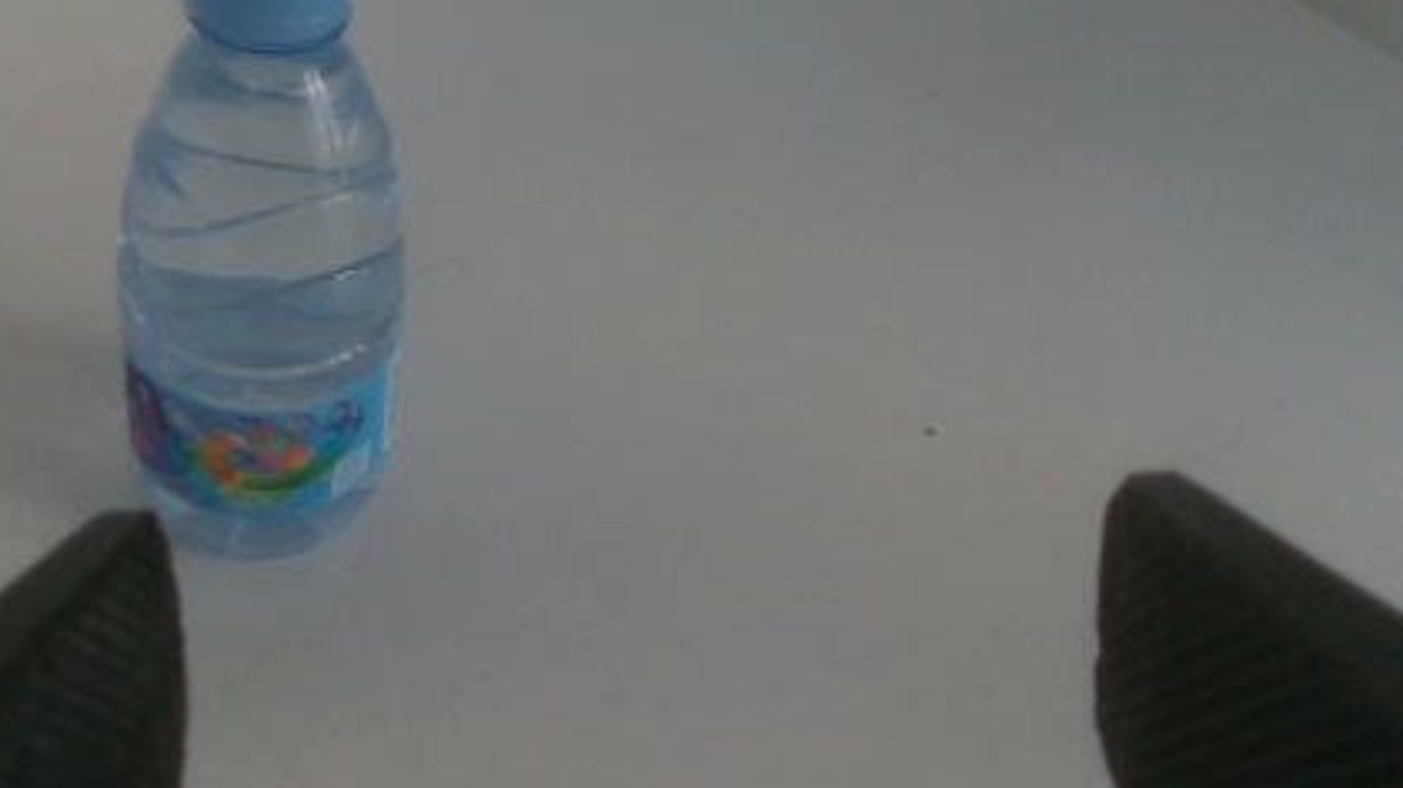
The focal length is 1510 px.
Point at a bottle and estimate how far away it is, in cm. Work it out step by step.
Position in the image: (258, 248)
Opposite edges: (121, 232), (399, 232)
Span in pixels = 399 - 121 = 278 px
Real span ≈ 6.0 cm
Distance = focal length · real span / span in pixels = 1510 · 6.0 / 278 = 32.6 cm
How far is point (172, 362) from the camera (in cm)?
34.4
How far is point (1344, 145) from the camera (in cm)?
61.5
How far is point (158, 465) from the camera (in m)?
0.371
